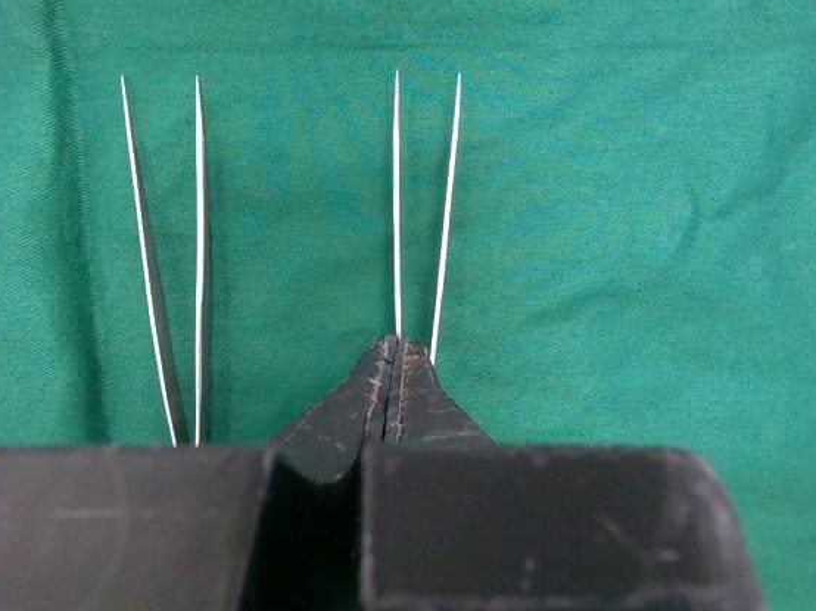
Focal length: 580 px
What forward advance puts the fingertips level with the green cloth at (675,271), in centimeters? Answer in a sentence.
Only counting the approach direction, the green cloth at (675,271) is forward of the fingertip plane by 2.4 cm.

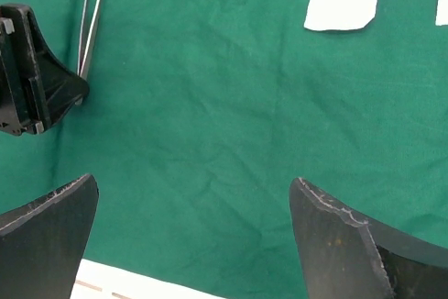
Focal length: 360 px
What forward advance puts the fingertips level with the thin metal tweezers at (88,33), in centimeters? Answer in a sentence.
Only counting the approach direction, the thin metal tweezers at (88,33) are forward of the fingertip plane by 24.1 cm.

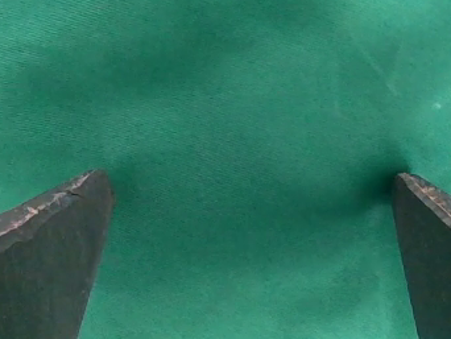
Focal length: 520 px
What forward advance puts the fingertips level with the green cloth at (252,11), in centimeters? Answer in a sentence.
Only counting the approach direction, the green cloth at (252,11) is forward of the fingertip plane by 3.5 cm.

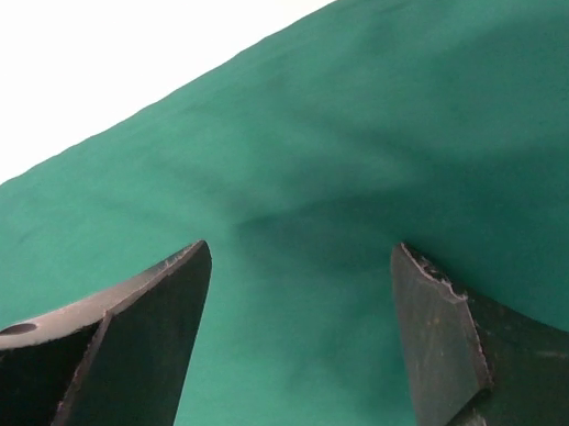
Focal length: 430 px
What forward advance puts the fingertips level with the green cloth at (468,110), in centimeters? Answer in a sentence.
Only counting the approach direction, the green cloth at (468,110) is forward of the fingertip plane by 2.7 cm.

